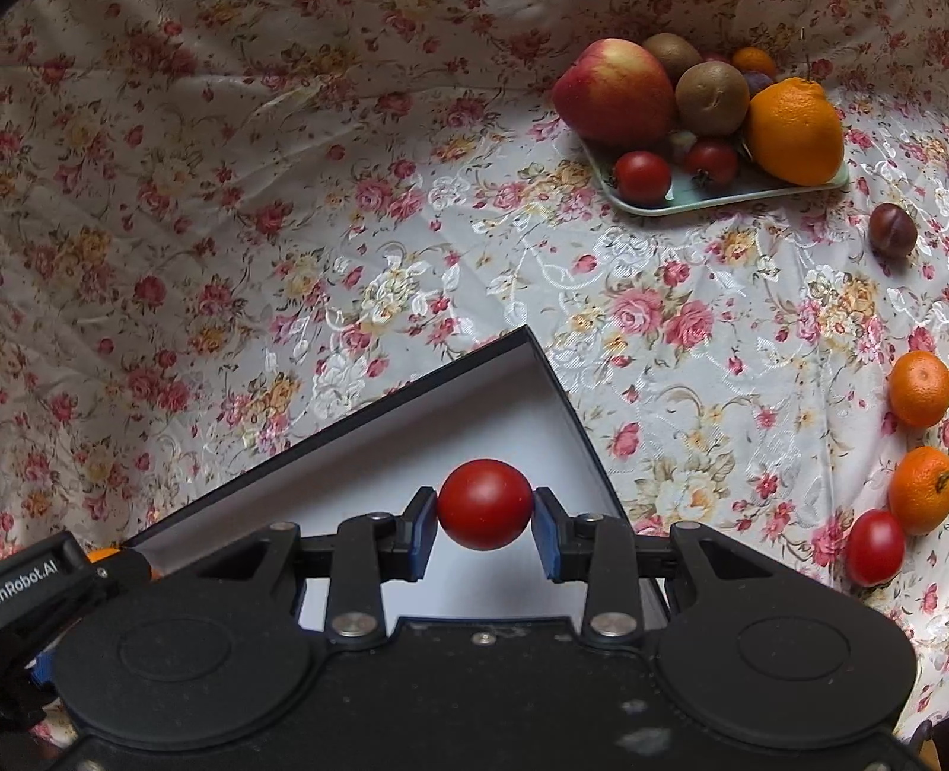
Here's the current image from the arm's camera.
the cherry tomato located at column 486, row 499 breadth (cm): 2.8
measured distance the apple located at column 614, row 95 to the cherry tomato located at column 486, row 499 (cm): 22.3
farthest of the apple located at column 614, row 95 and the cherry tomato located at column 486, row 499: apple
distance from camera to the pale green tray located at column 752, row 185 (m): 0.220
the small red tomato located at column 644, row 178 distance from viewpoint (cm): 22.0
